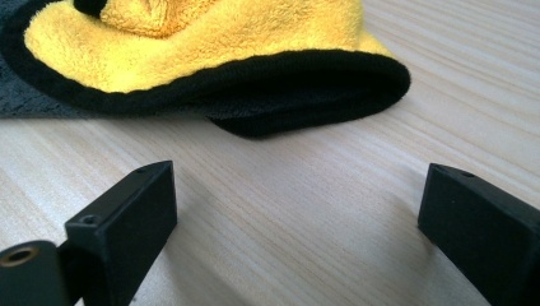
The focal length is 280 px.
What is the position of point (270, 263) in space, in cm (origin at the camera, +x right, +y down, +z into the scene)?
(0.0, 3.7, 9.3)

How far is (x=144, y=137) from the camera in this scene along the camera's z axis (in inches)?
4.57

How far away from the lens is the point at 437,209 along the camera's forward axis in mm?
78

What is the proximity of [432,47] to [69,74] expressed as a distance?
0.172 meters

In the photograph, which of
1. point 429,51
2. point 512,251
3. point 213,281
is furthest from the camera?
point 429,51

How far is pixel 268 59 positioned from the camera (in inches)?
3.91

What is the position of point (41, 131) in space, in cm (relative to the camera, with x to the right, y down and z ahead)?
(-9.7, -0.9, 11.7)

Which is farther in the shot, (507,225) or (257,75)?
(257,75)

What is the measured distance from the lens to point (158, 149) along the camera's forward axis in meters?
0.113

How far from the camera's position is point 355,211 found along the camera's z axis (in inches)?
4.00

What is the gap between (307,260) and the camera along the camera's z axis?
93 mm

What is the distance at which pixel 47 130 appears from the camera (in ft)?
0.384

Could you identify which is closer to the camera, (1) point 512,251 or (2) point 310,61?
(1) point 512,251

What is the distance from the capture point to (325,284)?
0.090 metres

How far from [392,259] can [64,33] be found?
16.2cm

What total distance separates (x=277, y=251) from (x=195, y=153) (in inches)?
1.96

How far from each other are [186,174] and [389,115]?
0.293ft
